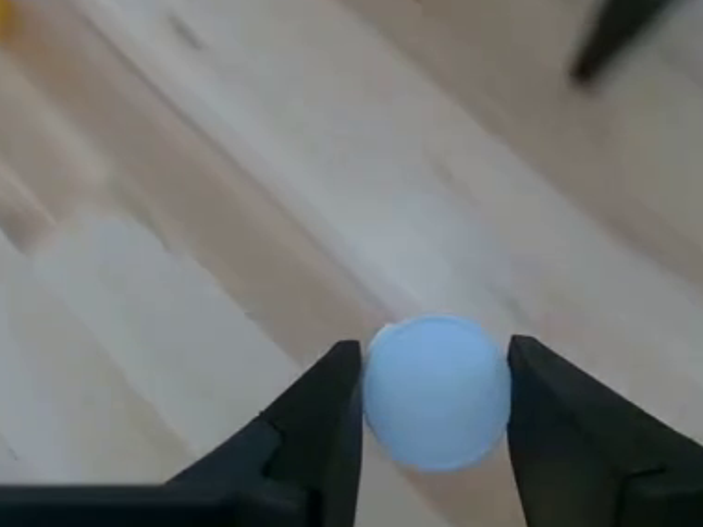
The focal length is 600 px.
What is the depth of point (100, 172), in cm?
22.3
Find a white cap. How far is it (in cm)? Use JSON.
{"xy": [439, 374], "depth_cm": 9.9}
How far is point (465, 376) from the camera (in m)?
0.099
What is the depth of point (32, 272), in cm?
21.3
